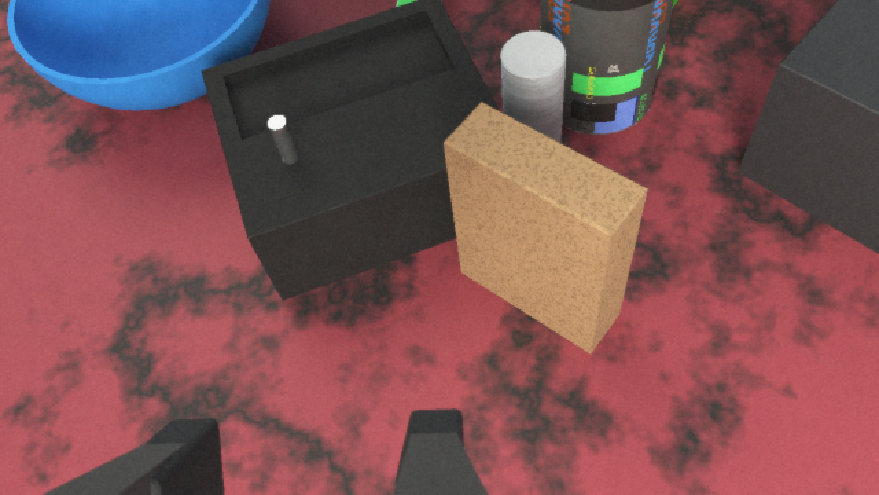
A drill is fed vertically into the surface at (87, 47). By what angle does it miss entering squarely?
44°

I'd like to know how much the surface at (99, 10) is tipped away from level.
49°

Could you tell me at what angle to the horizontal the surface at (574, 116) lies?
90°

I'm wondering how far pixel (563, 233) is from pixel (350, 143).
10 centimetres

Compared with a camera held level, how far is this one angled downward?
59°

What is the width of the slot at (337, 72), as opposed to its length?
4 centimetres

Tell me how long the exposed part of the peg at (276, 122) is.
2 centimetres

